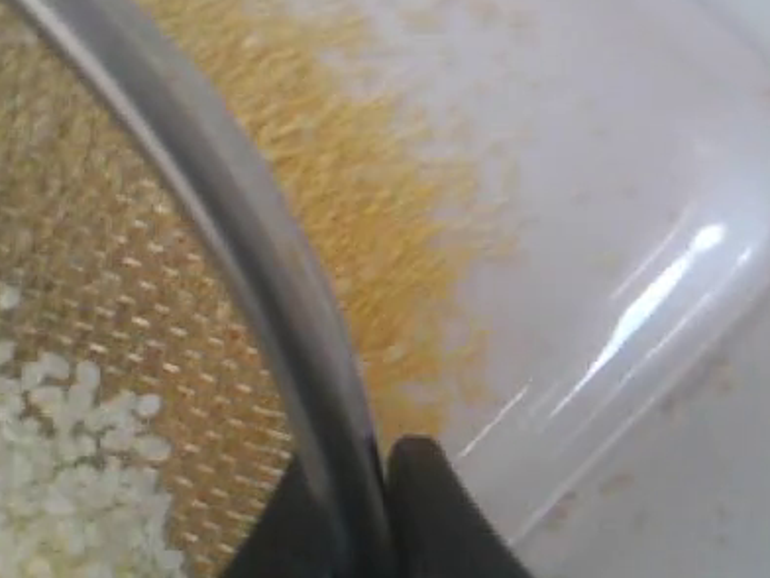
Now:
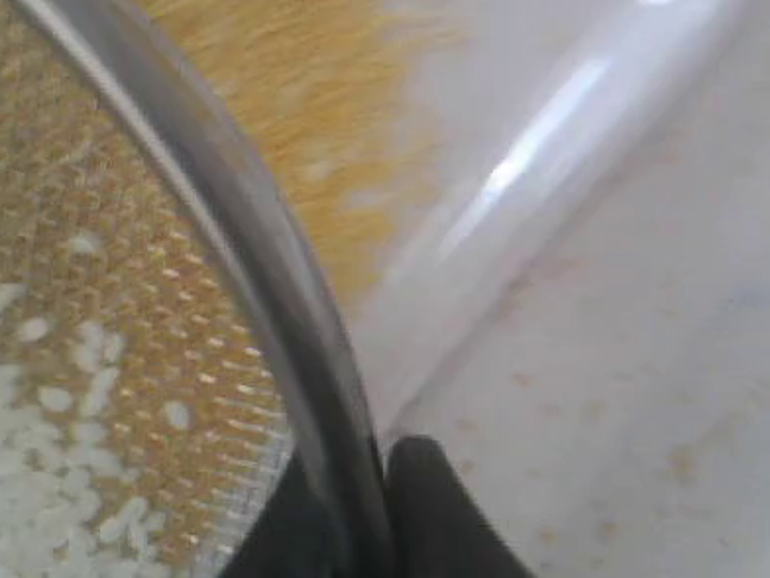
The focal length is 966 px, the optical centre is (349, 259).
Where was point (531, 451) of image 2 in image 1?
out of view
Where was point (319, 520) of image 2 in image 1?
on the gripper
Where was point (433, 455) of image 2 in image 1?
on the gripper
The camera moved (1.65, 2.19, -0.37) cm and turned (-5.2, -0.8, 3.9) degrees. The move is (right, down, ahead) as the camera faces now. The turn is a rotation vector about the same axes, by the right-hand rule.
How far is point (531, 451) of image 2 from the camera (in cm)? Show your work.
Match in image 1: out of view, so can't triangulate
Depth by eye ≈ 20.7 cm
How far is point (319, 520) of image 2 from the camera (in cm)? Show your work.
Match in image 1: it moves with the camera, so can't triangulate
Depth by eye ≈ 9.5 cm
